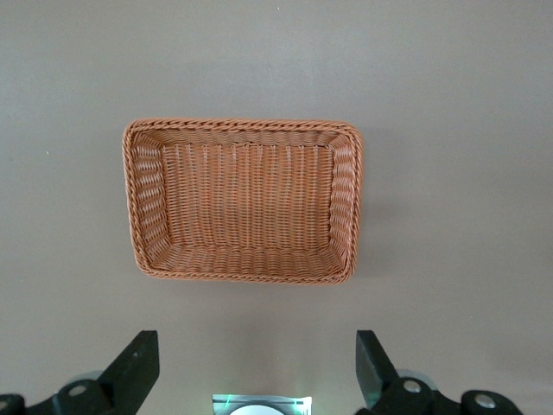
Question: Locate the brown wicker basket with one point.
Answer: (243, 124)

